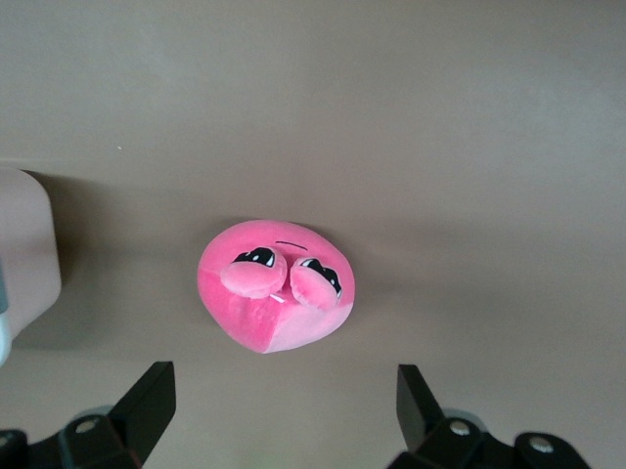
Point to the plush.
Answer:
(275, 295)

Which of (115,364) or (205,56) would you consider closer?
(205,56)

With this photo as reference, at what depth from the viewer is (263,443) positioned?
0.598 metres

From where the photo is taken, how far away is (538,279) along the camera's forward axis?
0.529 meters

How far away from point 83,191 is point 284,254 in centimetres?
29.9

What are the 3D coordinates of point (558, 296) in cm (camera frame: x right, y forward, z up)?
(34.8, 53.6, -8.7)

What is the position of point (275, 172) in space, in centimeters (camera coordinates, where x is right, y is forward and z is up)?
(-5.1, 48.6, 8.2)

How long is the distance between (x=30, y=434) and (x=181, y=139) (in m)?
0.527

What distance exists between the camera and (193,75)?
45.4 cm

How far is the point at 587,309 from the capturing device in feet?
1.778

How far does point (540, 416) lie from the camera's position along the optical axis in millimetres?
590

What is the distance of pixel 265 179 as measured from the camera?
19.23 inches

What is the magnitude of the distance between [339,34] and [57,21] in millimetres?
329

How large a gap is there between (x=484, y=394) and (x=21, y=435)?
60.1 cm

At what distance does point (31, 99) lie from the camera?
0.458 metres

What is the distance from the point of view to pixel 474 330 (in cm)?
54.9

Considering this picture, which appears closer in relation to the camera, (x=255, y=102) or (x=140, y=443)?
(x=140, y=443)

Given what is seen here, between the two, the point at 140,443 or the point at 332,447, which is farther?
the point at 332,447
